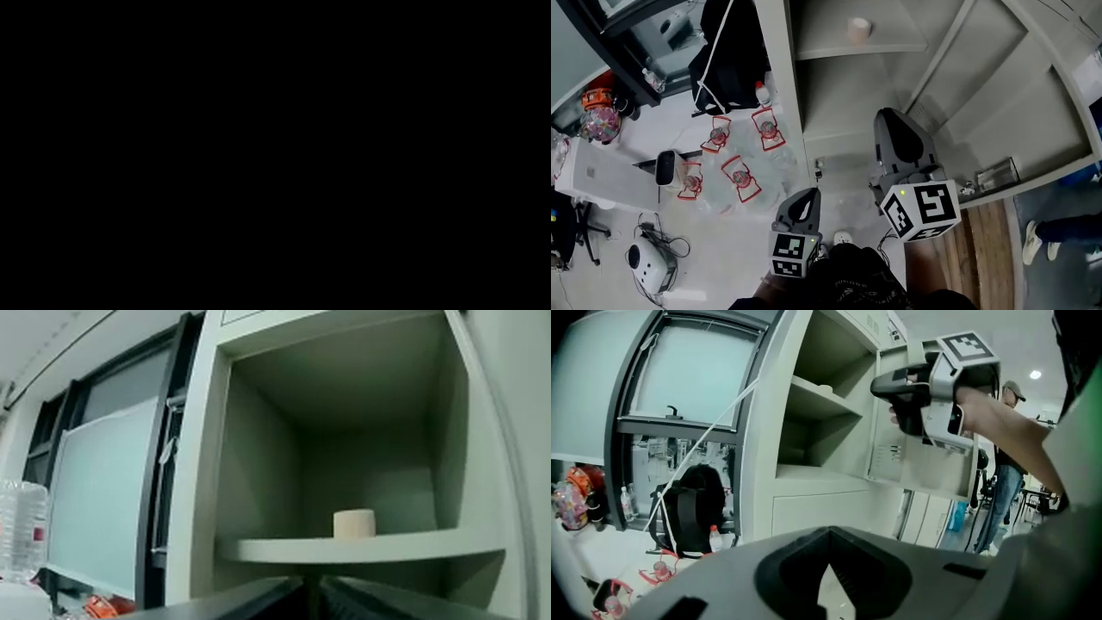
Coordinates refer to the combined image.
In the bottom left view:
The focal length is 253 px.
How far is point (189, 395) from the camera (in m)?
0.258
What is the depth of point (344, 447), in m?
0.616
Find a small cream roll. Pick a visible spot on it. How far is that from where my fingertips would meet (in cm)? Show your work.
Where the fingertips would meet: pixel (291, 573), depth ≈ 10.7 cm
Small cream roll: pixel (352, 521), depth ≈ 23.6 cm
Forward = object depth - fingertip depth = 23.6 - 10.7 = 12.9 cm
Right of the fingertips ≈ 5.0 cm
Down from the fingertips ≈ 1.2 cm
Total distance = √(forward² + right² + down²) = √(12.9² + 5.0² + 1.2²) = 13.9 cm
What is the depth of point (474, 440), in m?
0.244
